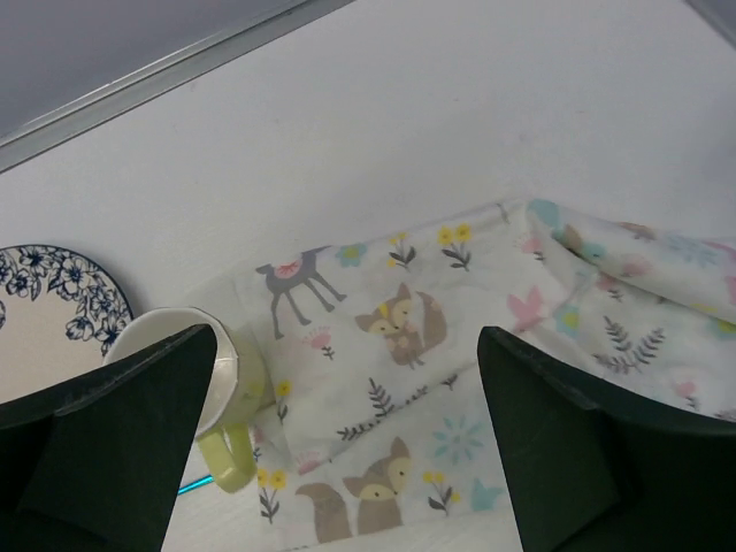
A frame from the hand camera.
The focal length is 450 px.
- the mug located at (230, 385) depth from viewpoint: 264 mm.
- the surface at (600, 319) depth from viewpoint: 367 mm.
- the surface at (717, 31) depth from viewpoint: 455 mm.
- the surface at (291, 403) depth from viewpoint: 361 mm.
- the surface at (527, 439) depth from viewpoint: 106 mm.
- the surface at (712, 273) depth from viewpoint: 357 mm.
